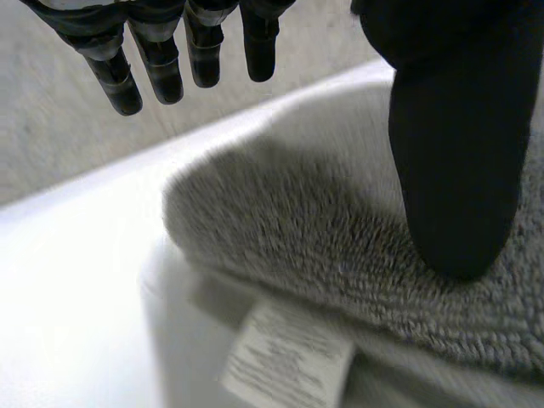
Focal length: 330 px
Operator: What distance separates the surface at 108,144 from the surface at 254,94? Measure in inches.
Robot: 11.7 in
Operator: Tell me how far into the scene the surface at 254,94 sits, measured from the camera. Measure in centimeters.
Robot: 68.8 cm
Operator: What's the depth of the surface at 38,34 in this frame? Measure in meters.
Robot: 0.503 m
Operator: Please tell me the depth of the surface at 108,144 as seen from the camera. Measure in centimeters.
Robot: 58.8 cm
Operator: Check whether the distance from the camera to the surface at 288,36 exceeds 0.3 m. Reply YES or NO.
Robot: YES
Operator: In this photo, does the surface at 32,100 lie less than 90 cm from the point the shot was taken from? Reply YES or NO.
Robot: YES
